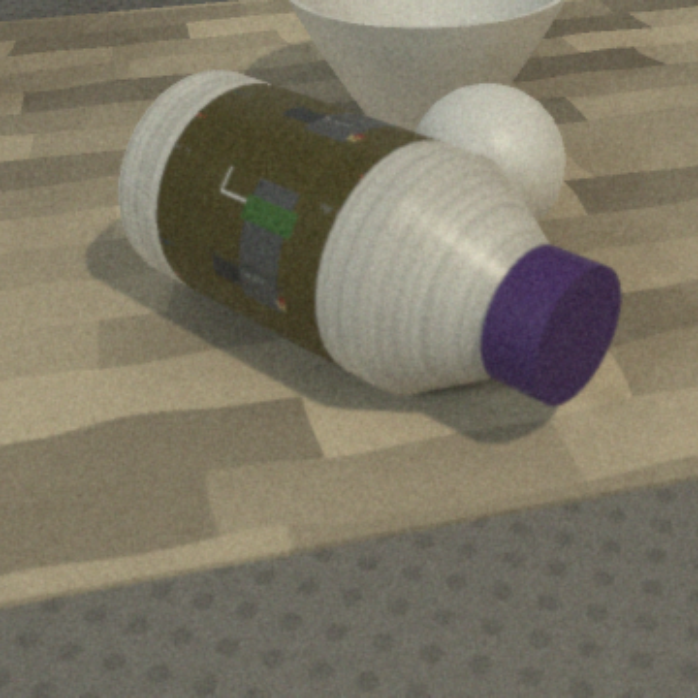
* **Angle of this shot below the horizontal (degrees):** 34
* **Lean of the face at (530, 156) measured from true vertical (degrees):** 26
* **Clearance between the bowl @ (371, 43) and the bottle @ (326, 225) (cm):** 5.5
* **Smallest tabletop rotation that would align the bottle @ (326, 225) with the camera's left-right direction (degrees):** 44
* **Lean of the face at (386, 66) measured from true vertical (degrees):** 30
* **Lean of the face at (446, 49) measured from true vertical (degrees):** 27
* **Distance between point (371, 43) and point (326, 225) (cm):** 13.3
